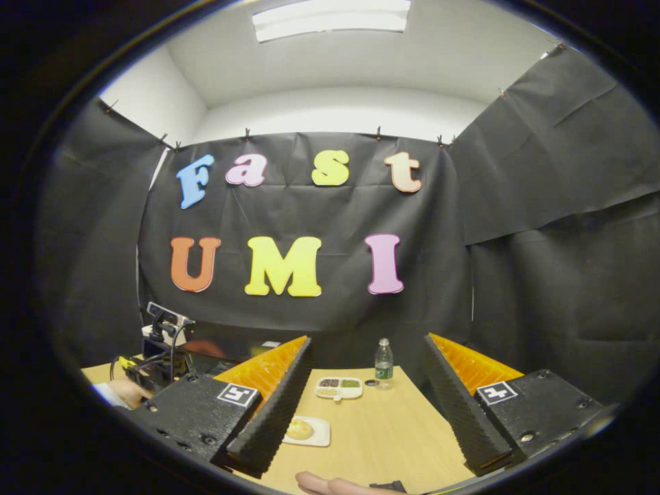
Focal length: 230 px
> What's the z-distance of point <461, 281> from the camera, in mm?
918 millimeters
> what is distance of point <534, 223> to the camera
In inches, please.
20.9 inches
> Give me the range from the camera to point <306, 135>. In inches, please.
46.0 inches
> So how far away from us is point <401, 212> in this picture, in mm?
1039 millimeters
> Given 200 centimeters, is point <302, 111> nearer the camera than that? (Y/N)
Y
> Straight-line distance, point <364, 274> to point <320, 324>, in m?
0.324 meters
